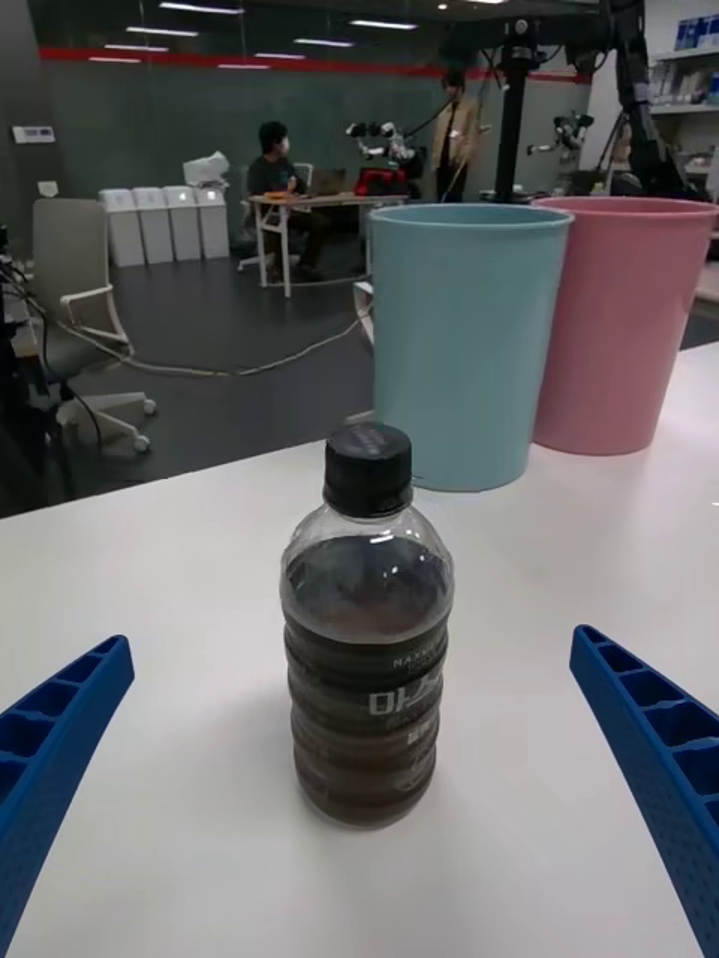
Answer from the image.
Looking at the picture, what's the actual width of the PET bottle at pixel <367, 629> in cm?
roughly 6.1 cm

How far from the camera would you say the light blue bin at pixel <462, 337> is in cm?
About 44.9 cm.

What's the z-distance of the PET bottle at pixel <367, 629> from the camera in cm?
About 20.5 cm.

